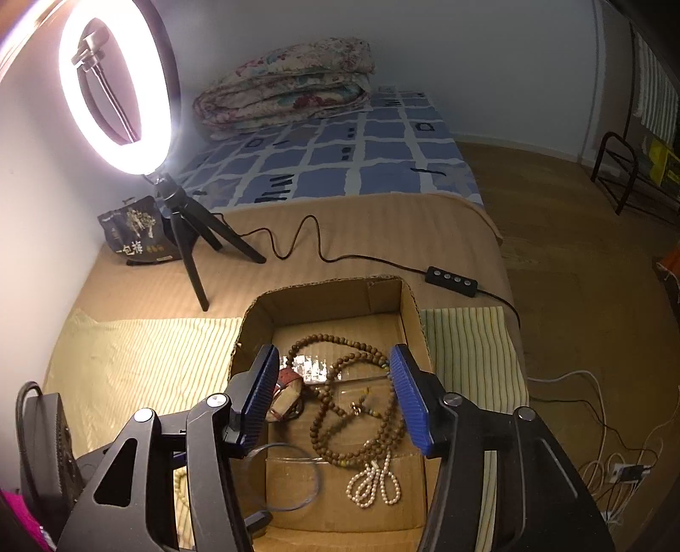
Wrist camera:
The camera's distance to the point at 177,189 comes out to 0.28 m.
Looking at the point at 548,345 and the point at 273,471, the one further back is the point at 548,345.
The point at 219,372 is at a depth of 0.29 m.
The point at 351,145 sits 0.65 m from the camera.
As for the point at 407,332 and the point at 365,139, the farther away is the point at 365,139.
